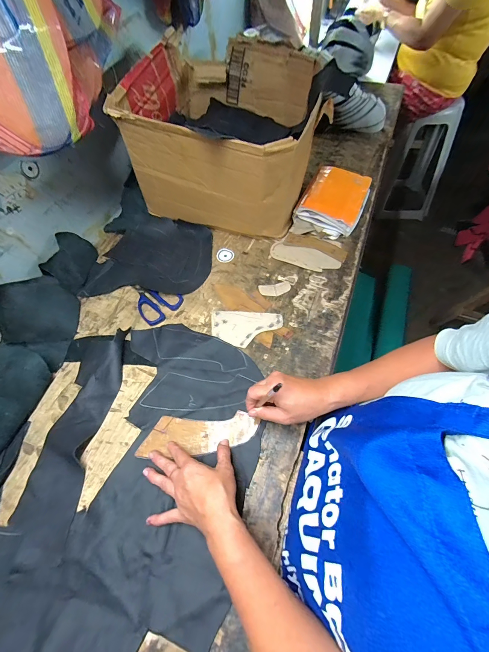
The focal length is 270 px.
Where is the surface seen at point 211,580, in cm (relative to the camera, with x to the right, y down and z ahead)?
(-4.1, 31.3, 33.5)

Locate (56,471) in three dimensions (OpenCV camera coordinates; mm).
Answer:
(-282, 219, 410)

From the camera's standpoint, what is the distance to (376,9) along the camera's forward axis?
3.627 feet

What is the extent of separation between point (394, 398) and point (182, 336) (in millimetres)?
369

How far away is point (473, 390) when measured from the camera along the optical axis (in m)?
0.21

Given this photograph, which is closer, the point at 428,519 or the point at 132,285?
the point at 428,519

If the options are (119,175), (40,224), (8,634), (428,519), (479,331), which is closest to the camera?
(428,519)

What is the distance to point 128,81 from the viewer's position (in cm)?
52.1

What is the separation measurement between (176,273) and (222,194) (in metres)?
0.19

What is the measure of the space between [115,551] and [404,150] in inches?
75.86

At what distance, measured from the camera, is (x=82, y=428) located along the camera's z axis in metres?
0.44

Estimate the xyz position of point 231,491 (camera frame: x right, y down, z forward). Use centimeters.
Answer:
(-1.6, 20.1, 33.1)

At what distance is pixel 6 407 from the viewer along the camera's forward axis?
1.405 ft

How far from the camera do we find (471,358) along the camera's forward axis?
0.27 metres

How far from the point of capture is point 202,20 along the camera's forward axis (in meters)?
0.84

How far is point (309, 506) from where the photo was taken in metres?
0.30

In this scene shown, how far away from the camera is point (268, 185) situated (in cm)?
50.8

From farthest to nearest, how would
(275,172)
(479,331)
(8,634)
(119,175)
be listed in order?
(119,175) → (275,172) → (8,634) → (479,331)

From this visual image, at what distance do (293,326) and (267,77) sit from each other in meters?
0.65

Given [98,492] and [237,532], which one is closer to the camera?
[237,532]

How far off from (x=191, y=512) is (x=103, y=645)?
163mm

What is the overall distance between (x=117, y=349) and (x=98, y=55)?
0.51m

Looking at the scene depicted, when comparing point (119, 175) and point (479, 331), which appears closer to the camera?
point (479, 331)
